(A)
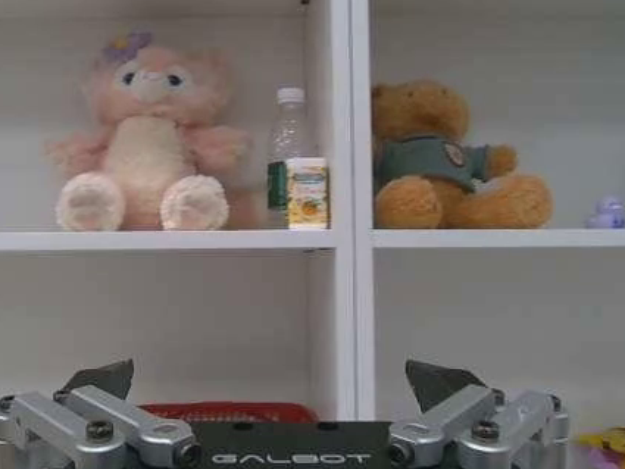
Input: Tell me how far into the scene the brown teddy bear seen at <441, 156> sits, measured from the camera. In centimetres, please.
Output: 73.4 centimetres
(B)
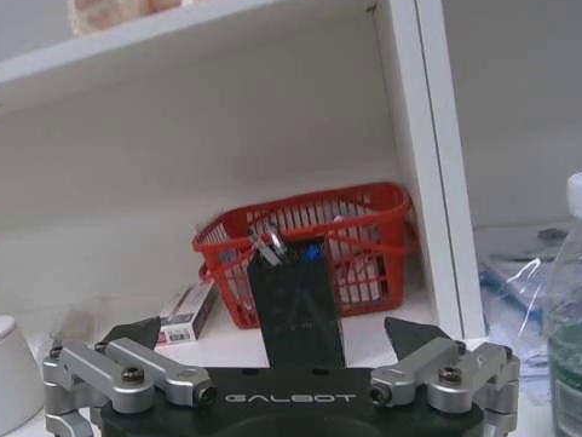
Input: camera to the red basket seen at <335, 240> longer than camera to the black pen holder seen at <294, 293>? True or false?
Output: True
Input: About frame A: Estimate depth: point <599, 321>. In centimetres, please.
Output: 87.9 centimetres
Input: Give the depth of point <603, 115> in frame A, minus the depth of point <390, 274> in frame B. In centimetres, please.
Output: 40.4 centimetres
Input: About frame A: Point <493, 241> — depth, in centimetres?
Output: 61.6 centimetres
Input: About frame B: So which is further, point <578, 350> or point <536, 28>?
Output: Point <536, 28>
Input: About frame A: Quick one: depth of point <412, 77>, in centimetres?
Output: 86.9 centimetres
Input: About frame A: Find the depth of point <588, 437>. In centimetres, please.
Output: 84.6 centimetres
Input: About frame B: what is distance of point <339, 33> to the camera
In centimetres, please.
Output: 60.7 centimetres
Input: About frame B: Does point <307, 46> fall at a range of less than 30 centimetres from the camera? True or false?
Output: False
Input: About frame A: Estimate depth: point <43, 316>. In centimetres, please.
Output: 77.3 centimetres
